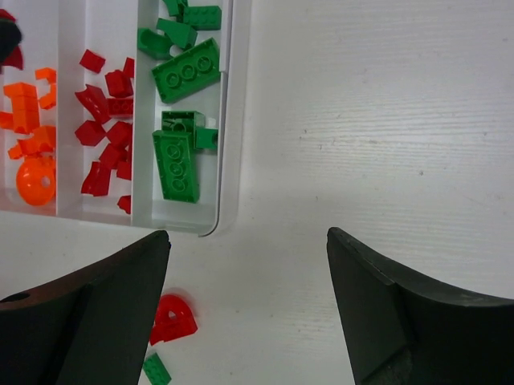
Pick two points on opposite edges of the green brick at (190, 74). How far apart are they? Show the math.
Actual span ≈ 3.4 cm
Edges: (181, 55), (198, 91)
Apparent span = √((198 - 181)² + (91 - 55)²) = 40 px
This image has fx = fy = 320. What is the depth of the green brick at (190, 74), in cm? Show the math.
Distance = focal length × actual span / apparent span = 320 × 3.4 / 40 = 27.2 cm
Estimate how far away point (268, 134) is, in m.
0.28
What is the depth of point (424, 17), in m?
0.25
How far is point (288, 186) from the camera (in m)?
0.28
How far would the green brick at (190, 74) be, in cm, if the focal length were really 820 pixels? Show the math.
Distance = focal length × actual span / apparent span = 820 × 3.4 / 40 = 69.7 cm
